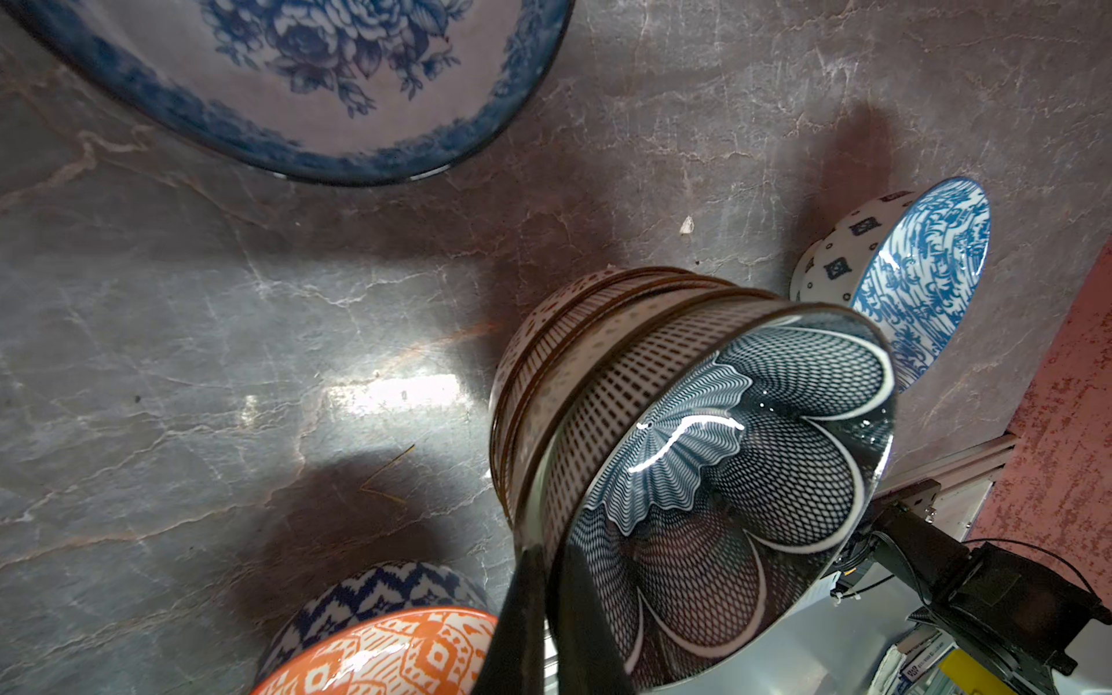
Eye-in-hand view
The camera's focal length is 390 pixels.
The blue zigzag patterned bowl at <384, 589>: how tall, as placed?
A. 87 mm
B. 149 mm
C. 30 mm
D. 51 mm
D. 51 mm
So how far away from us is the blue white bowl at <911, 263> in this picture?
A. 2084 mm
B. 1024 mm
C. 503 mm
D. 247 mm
D. 247 mm
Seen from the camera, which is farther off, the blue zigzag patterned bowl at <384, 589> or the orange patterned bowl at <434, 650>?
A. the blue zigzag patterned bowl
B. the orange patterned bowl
B. the orange patterned bowl
